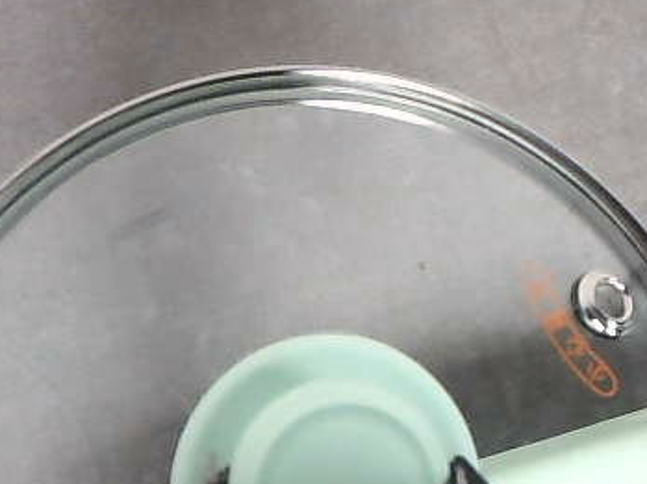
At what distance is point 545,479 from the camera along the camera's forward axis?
275mm

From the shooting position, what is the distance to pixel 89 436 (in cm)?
35.0

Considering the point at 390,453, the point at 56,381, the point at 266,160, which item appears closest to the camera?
the point at 390,453

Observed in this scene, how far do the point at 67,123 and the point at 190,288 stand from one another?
9.2 centimetres

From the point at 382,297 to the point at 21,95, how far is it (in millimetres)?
184

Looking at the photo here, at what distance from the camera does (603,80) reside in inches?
15.93

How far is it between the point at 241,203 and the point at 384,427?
0.28 meters

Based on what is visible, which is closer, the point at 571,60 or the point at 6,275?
the point at 6,275

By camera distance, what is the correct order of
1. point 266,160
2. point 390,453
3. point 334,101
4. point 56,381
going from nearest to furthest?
1. point 390,453
2. point 334,101
3. point 56,381
4. point 266,160

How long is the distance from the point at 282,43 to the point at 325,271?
110mm

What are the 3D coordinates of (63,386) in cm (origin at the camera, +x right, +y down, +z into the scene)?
(-10.9, 6.1, 35.4)

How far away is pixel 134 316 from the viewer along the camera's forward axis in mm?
364

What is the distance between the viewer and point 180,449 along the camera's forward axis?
0.411 feet

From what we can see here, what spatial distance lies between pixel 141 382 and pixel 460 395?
0.14 m

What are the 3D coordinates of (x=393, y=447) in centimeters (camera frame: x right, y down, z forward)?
(0.9, 2.7, 10.7)

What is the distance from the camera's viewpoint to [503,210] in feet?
1.26

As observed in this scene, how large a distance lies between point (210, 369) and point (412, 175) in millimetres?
127

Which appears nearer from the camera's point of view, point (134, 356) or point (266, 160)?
point (134, 356)

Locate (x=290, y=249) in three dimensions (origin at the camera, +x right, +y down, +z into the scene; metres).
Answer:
(-0.015, 0.003, 0.376)

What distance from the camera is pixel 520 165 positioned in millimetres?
156

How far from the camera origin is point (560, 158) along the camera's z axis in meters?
0.16

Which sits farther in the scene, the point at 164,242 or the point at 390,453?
the point at 164,242

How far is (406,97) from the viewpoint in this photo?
0.516ft
